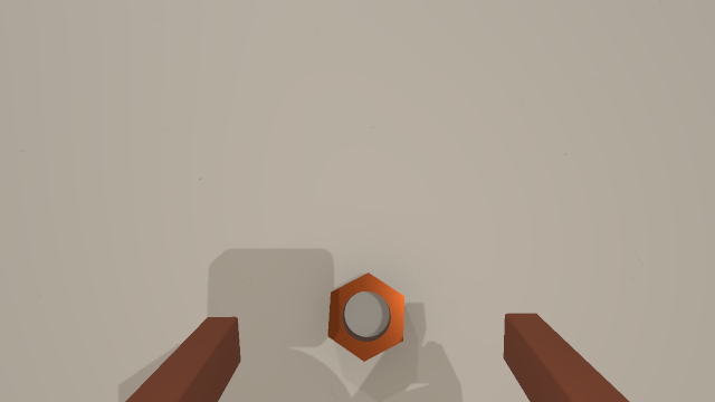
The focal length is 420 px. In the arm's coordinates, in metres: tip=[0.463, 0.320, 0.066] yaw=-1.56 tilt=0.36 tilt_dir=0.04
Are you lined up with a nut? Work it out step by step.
Nut: at (365, 343)
Going straight down, the gripper lands at: (371, 314)
Gap right in the picture ~ -0.003 m
Gap up in the picture ~ -0.011 m
Picture right, in the arm's axes = (cos(yaw), sin(yaw)) = (cos(-1.56), sin(-1.56)) = (0.011, -1.000)
Picture up, in the arm's axes = (-sin(yaw), cos(yaw)) = (1.000, 0.011)
Move = gap right * picture right + gap up * picture up = -0.003 * (0.011, -1.000) + (-0.011) * (1.000, 0.011) = (-0.011, 0.003) m
Target = tip + move = (0.463, 0.320) + (-0.011, 0.003) = (0.452, 0.323) m
Distance to move = sqrt((-0.011)**2 + 0.003**2) = 0.011 m
Lined up (within 0.02 m)? 0.011 < 0.02, so yes
